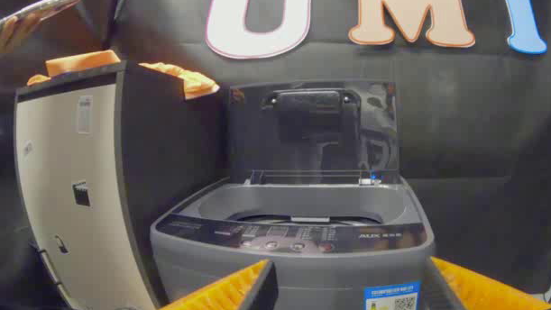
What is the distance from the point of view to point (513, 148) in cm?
54.4

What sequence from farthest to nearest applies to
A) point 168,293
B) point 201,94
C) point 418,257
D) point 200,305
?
point 201,94, point 168,293, point 418,257, point 200,305

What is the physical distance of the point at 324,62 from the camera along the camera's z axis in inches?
23.55

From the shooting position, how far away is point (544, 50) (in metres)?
0.484

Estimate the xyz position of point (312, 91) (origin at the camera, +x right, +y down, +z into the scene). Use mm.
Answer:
(66, -137, 543)

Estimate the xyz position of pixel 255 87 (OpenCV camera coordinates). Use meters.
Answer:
(-0.044, -0.154, 0.588)

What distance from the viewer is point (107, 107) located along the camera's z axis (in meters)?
0.313

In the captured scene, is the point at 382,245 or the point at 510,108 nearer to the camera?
the point at 382,245

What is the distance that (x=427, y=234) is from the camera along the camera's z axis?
0.264 m

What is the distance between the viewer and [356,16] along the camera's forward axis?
57.6 centimetres

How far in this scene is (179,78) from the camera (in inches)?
17.18

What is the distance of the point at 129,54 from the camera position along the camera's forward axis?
0.702 meters

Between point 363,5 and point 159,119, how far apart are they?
514 millimetres

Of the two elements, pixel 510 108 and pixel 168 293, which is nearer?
pixel 168 293

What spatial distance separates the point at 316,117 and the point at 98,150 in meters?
0.390

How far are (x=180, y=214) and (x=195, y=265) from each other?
0.105 metres

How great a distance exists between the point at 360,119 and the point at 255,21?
0.359 metres

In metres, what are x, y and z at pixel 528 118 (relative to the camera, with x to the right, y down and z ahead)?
(0.606, -0.101, 0.523)

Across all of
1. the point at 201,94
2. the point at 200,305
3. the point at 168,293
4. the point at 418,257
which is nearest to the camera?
the point at 200,305

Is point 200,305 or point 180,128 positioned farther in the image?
point 180,128

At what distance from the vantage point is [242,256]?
0.929ft

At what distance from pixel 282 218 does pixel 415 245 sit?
12.35 inches

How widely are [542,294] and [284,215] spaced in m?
0.991
